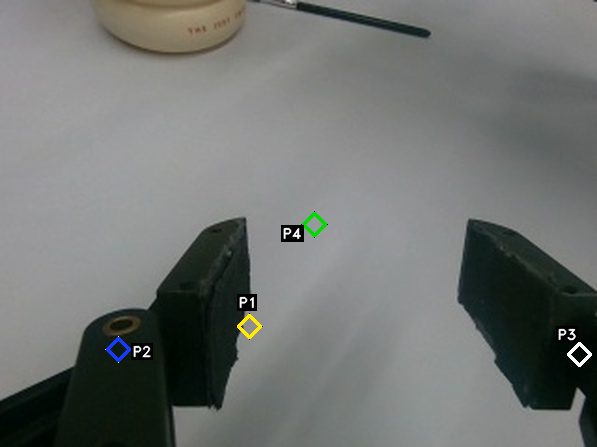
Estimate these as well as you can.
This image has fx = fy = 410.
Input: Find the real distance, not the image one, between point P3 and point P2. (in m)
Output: about 0.076 m
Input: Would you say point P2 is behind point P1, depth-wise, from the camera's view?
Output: no
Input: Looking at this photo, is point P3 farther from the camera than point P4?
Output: no
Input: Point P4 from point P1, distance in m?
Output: about 0.064 m
